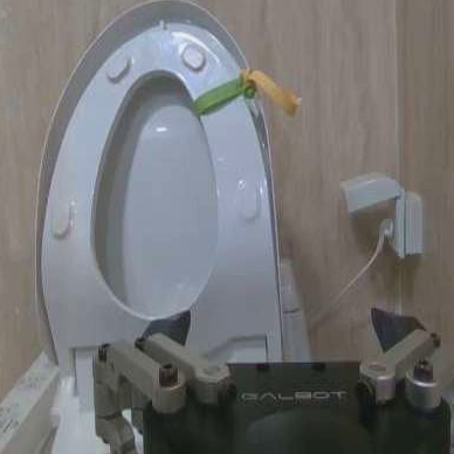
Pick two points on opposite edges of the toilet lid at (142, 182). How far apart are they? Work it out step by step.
Physical size ≈ 36.8 cm
Endpoints: (39, 188), (269, 175)
Size in the image = √((269 - 39)² + (188 - 175)²) = 230 px
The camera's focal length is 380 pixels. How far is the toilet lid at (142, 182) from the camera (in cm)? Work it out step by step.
Depth = focal length × physical size / size in the image = 380 × 36.8 / 230 = 60.8 cm
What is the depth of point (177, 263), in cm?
64.5
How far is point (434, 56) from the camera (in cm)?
68.6
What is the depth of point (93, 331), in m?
0.596
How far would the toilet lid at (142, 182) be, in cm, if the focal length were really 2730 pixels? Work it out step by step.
Depth = focal length × physical size / size in the image = 2730 × 36.8 / 230 = 436.8 cm
